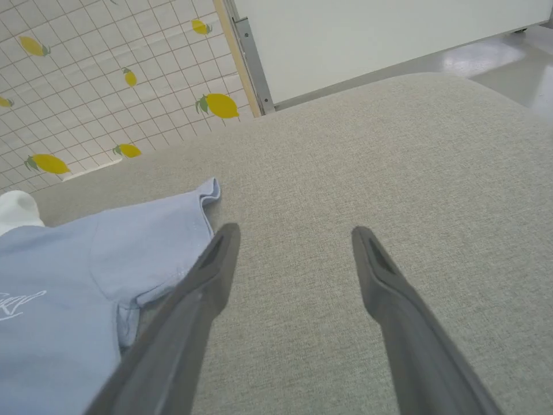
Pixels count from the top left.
> Guess how far the spot at 220,147 is from the lens. Give it in mm.
about 376 millimeters
> Along the viewing direction, how far away is the lemon-patterned wall at 60,86, in mm?
about 776 millimeters
> Now find how far the white panel at 377,34 is from the spread sleeve at 159,242. Give it in mm.
about 1062 millimeters
> Need depth of the spread sleeve at 159,242 from the camera. Give it in mm.
about 251 millimeters
> By what amount is the white panel at 377,34 deeper than the spot at 85,193, in mm?
about 606 millimeters
